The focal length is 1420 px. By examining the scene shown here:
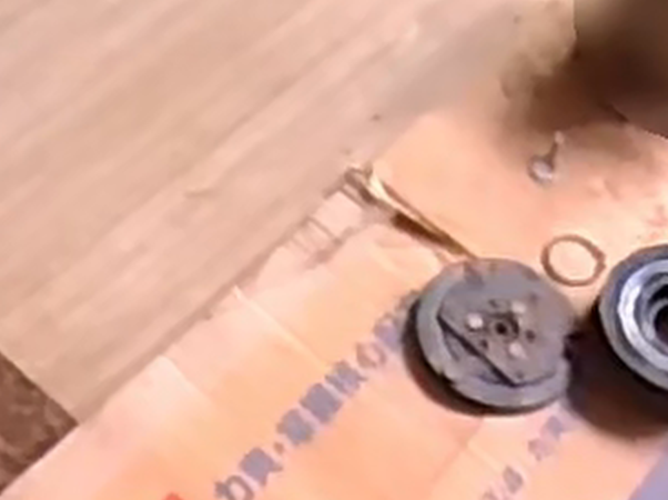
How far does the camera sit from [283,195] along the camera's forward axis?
3.157ft

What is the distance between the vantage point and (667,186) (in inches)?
38.74

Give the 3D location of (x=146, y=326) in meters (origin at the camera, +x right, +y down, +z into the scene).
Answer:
(-0.117, 0.048, 0.891)

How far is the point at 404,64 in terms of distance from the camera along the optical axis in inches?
40.99

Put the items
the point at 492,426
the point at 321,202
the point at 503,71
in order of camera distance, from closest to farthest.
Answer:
the point at 492,426 → the point at 321,202 → the point at 503,71

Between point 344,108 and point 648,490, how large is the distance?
34.5 cm

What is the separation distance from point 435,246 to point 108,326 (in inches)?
8.51

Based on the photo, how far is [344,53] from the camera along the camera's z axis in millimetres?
1046

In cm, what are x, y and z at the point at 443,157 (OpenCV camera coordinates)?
(7.5, -6.4, 97.3)

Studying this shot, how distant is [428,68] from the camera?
1.04 meters

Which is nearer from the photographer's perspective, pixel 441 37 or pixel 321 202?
pixel 321 202

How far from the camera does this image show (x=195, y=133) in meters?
0.99

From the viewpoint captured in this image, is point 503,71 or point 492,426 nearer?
point 492,426

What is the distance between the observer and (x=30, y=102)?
3.286ft

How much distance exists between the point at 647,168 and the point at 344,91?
219 mm

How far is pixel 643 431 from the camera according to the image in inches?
34.07

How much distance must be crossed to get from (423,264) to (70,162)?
25.6 cm

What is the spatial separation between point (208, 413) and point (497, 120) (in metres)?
0.31

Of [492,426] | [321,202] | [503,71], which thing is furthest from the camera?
[503,71]

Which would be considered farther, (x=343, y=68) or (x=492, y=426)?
(x=343, y=68)

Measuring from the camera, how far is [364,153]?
3.224 ft

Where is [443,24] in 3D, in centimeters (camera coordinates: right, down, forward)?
(8.2, -16.9, 106.5)

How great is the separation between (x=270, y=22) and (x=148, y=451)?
377 mm
